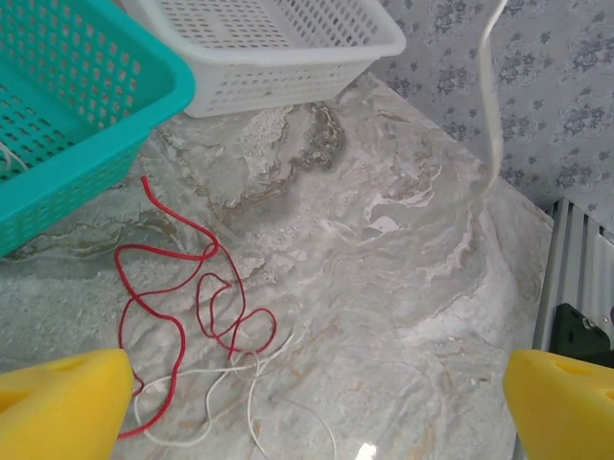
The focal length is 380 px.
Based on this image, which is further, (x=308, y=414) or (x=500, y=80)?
(x=500, y=80)

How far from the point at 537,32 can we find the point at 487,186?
0.202 meters

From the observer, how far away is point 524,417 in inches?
3.39

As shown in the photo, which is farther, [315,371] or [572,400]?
[315,371]

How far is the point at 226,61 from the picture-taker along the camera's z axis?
27.1 centimetres

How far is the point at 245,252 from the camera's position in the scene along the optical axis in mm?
318

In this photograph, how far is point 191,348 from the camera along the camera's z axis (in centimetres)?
26.3

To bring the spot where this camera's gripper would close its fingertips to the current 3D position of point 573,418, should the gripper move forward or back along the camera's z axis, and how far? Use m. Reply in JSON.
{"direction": "back", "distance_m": 0.023}

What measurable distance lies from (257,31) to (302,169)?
216mm

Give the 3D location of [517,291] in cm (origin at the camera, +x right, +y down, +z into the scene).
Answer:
(23.5, 7.0, 42.7)

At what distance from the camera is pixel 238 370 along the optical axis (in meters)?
0.268

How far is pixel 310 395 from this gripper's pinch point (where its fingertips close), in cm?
20.5

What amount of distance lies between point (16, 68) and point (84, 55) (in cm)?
8.8

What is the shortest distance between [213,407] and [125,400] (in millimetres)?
176

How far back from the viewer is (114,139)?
20.1 centimetres

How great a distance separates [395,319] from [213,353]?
16.5 cm

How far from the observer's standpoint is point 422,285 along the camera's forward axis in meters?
0.376

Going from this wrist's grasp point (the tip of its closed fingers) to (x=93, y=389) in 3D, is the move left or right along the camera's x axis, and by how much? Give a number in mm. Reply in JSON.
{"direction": "left", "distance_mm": 48}

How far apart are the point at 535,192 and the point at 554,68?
0.626 feet

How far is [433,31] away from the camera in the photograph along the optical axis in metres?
0.533

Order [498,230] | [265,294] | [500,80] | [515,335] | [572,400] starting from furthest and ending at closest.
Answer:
[500,80] > [498,230] > [515,335] > [265,294] > [572,400]

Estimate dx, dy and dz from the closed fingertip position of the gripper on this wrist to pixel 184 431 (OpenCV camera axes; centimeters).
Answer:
(-8.2, 9.3, 14.4)

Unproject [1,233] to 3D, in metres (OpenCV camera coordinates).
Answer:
(-0.174, 0.002, 0.208)

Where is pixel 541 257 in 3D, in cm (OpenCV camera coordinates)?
(29.4, 3.4, 47.7)

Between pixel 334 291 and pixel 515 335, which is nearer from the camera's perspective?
pixel 334 291

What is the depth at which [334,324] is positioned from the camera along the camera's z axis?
31.6 cm

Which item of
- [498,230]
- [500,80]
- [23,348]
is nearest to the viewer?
[23,348]
